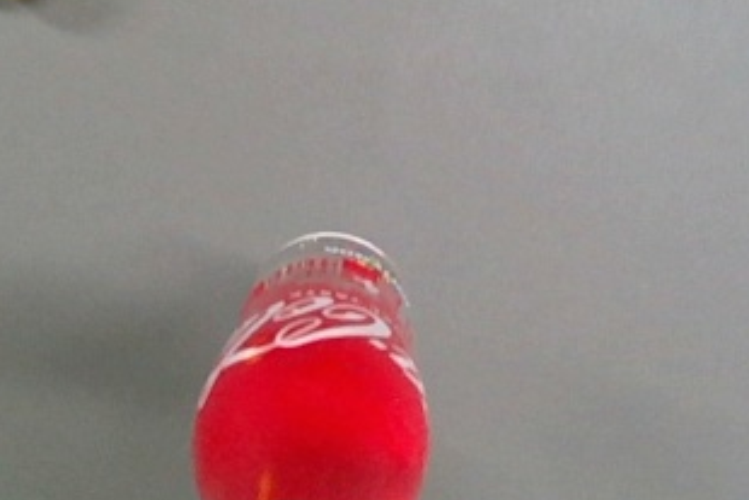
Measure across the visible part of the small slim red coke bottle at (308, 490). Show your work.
Actual size ~ 4.0 cm
Opposite edges: (198, 488), (417, 492)
Size in the image = sqrt((417 - 198)**2 + (492 - 488)**2) = 219 px
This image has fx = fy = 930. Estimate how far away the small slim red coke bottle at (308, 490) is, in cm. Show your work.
Distance = focal length * actual size / size in the image = 930 * 4.0 / 219 = 17.0 cm
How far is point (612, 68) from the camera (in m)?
0.453
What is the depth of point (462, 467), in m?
0.496
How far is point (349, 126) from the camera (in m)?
0.461
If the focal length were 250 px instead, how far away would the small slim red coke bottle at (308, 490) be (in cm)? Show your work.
Distance = focal length * actual size / size in the image = 250 * 4.0 / 219 = 4.6 cm
